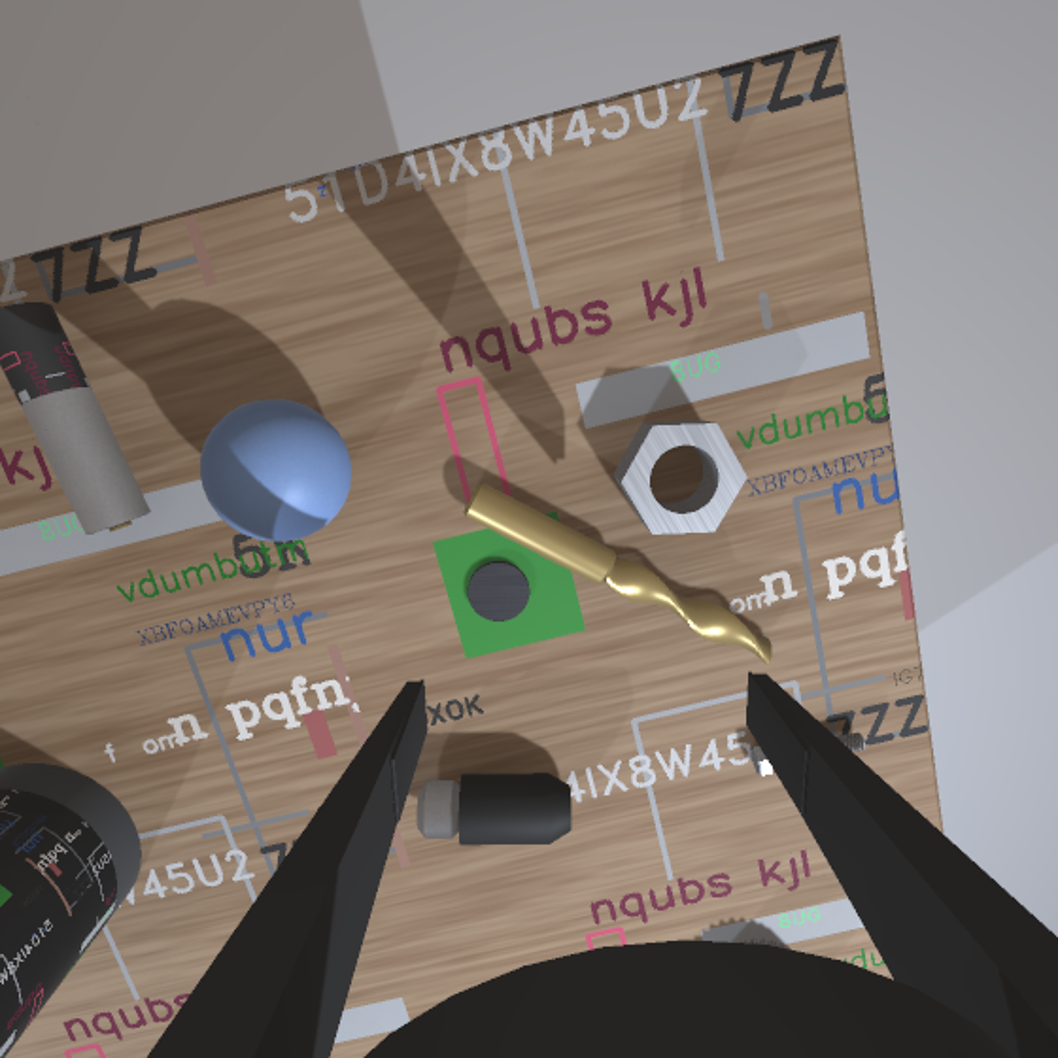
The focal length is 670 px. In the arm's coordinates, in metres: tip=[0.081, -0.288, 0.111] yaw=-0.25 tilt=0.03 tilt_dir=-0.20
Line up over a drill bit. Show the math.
Drill bit: pixel (605, 567)
Spot straight below the gripper: (567, 616)
Error right in the picture ≈ 0.010 m
Error up in the picture ≈ 0.020 m
Picture right, in the arm's axes = (cos(yaw), sin(yaw)) = (cos(-0.25), sin(-0.25)) = (0.969, -0.247)
Picture up, in the arm's axes = (-sin(yaw), cos(yaw)) = (0.247, 0.969)
Move = error right × picture right + error up × picture up = 0.010 × (0.969, -0.247) + 0.020 × (0.247, 0.969) = (0.015, 0.017) m
Target = tip + move = (0.081, -0.288) + (0.015, 0.017) = (0.096, -0.271) m
Distance to move = √(0.015² + 0.017²) = 0.023 m
Lined up to begin with (within 0.02 m)? 0.023 ≥ 0.02, so no
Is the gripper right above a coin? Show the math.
Coin: pixel (497, 590)
Spot straight below the gripper: (567, 616)
Error right in the picture ≈ -0.023 m
Error up in the picture ≈ 0.011 m
Picture right, in the arm's axes = (cos(yaw), sin(yaw)) = (cos(-0.25), sin(-0.25)) = (0.969, -0.247)
Picture up, in the arm's axes = (-sin(yaw), cos(yaw)) = (0.247, 0.969)
Move = error right × picture right + error up × picture up = -0.023 × (0.969, -0.247) + 0.011 × (0.247, 0.969) = (-0.020, 0.016) m
Target = tip + move = (0.081, -0.288) + (-0.020, 0.016) = (0.061, -0.272) m
Distance to move = √((-0.020)² + 0.016²) = 0.026 m
Lined up (within 0.02 m)? 0.026 ≥ 0.02, so no
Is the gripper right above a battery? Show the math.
Battery: pixel (67, 418)
Spot straight below the gripper: (567, 616)
Error right in the picture ≈ -0.142 m
Error up in the picture ≈ 0.070 m
Picture right, in the arm's axes = (cos(yaw), sin(yaw)) = (cos(-0.25), sin(-0.25)) = (0.969, -0.247)
Picture up, in the arm's axes = (-sin(yaw), cos(yaw)) = (0.247, 0.969)
Move = error right × picture right + error up × picture up = -0.142 × (0.969, -0.247) + 0.070 × (0.247, 0.969) = (-0.120, 0.103) m
Target = tip + move = (0.081, -0.288) + (-0.120, 0.103) = (-0.039, -0.185) m
Distance to move = √((-0.120)² + 0.103²) = 0.158 m
Lined up (within 0.02 m)? 0.158 ≥ 0.02, so no
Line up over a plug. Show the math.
Plug: pixel (495, 809)
Spot straight below the gripper: (567, 616)
Error right in the picture ≈ -0.026 m
Error up in the picture ≈ -0.057 m
Picture right, in the arm's axes = (cos(yaw), sin(yaw)) = (cos(-0.25), sin(-0.25)) = (0.969, -0.247)
Picture up, in the arm's axes = (-sin(yaw), cos(yaw)) = (0.247, 0.969)
Move = error right × picture right + error up × picture up = -0.026 × (0.969, -0.247) + (-0.057) × (0.247, 0.969) = (-0.039, -0.049) m
Target = tip + move = (0.081, -0.288) + (-0.039, -0.049) = (0.042, -0.337) m
Distance to move = √((-0.039)² + (-0.049)²) = 0.063 m
Lined up to begin with (within 0.02 m)? 0.063 ≥ 0.02, so no
